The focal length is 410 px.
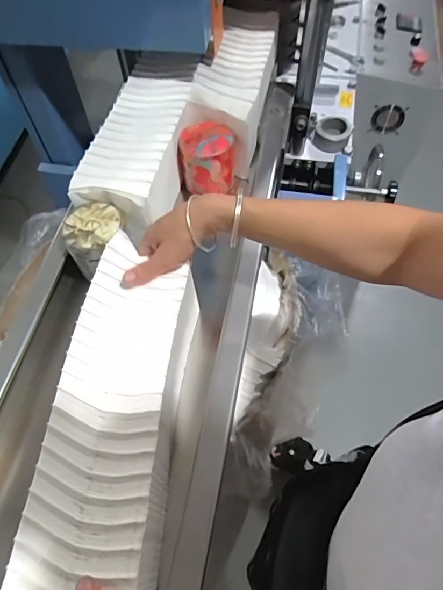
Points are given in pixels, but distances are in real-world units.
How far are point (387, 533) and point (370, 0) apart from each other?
1.476 metres

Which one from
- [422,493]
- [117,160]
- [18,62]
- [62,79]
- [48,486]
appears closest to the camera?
[422,493]

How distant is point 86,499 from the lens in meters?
0.360

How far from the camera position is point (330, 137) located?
91.4 centimetres

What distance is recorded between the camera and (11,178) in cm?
171.8

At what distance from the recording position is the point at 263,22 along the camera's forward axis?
0.748 m

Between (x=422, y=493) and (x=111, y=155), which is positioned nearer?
(x=422, y=493)

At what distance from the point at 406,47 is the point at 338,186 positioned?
54.0cm

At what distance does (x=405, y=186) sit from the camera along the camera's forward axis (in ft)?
6.080

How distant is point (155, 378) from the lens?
415 mm

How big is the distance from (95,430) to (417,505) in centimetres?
28.3

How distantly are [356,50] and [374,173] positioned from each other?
34.8 centimetres

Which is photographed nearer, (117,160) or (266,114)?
(117,160)

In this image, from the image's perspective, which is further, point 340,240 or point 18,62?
point 18,62

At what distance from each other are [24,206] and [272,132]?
1483mm

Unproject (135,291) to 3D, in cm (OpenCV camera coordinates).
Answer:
(-10.1, -0.3, 48.0)

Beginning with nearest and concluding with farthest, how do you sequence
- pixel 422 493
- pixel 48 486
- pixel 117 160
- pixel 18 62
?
pixel 422 493 → pixel 48 486 → pixel 117 160 → pixel 18 62

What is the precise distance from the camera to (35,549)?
0.339 m

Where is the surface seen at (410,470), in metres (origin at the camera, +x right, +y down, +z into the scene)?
(0.111, 0.105, 0.245)

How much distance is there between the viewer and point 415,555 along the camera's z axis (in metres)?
0.217

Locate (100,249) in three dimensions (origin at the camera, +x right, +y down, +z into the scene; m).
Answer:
(-0.162, -0.060, 0.545)

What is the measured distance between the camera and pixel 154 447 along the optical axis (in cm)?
38.1

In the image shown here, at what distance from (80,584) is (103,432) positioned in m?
0.122
